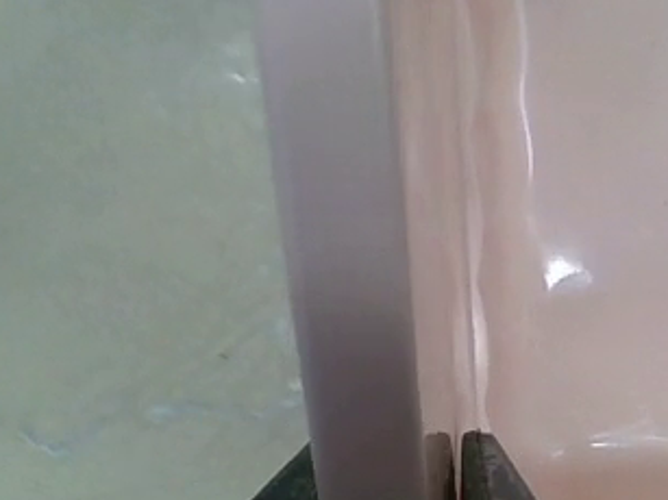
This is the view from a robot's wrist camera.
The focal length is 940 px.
(1) So how far away from us is the surface at x=205, y=216 in this picture? No need to be exact. Reply in plain English.
Solution: From the look of it, the surface at x=205, y=216 is 25 centimetres from the camera.
(2) Tell me how far into the scene the surface at x=510, y=403 sits, measured from the camera. No need to be exact. Reply in plain English.
Solution: The estimated depth of the surface at x=510, y=403 from the camera is 25 centimetres.
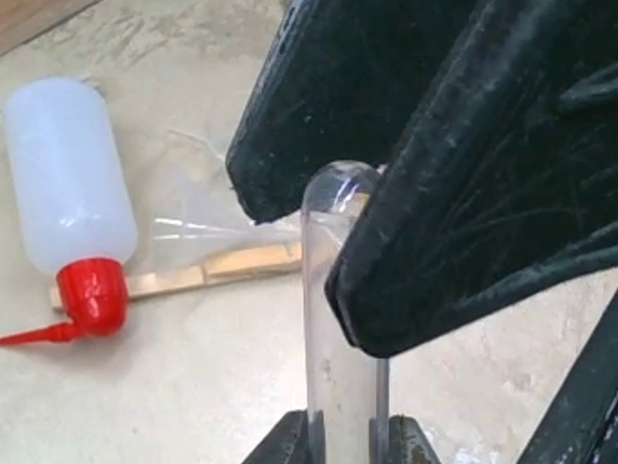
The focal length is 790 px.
(3) So how far away from us is the surface at x=24, y=171 in this picture? No need to be exact. Reply in plain English.
Solution: From the look of it, the surface at x=24, y=171 is 44 centimetres from the camera.
(4) Tell me how far into the scene the surface at x=440, y=197 sits, measured from the camera. No need to be exact. Reply in plain English.
Solution: The estimated depth of the surface at x=440, y=197 from the camera is 9 centimetres.
